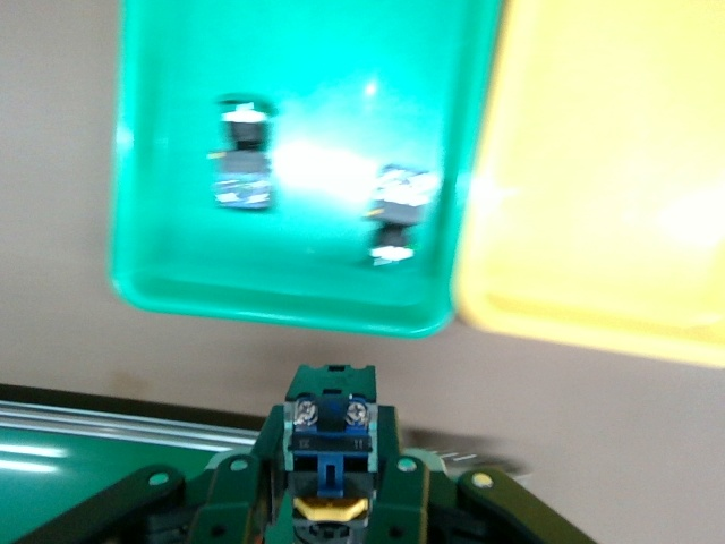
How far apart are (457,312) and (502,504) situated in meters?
0.262

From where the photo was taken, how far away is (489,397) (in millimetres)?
370

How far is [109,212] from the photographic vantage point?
1.079ft

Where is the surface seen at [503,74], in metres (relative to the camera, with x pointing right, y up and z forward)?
(0.097, 0.140, 0.305)

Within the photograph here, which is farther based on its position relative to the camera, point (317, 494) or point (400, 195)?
point (400, 195)

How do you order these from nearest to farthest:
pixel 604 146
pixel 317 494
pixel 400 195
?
pixel 317 494, pixel 400 195, pixel 604 146

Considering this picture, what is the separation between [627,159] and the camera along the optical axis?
345 mm

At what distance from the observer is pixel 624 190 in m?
0.349

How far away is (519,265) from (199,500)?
0.303 metres

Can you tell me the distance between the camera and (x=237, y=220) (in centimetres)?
33.6

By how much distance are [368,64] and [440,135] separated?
75mm

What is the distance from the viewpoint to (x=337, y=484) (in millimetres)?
130

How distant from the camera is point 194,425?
0.318 m

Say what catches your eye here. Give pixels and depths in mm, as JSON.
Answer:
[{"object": "yellow-capped button", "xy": [329, 453], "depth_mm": 128}]

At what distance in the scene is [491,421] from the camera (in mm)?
373

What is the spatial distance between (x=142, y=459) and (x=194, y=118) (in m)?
0.241

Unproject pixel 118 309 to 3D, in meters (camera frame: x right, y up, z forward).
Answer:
(-0.193, -0.028, 0.341)

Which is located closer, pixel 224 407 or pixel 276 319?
pixel 276 319
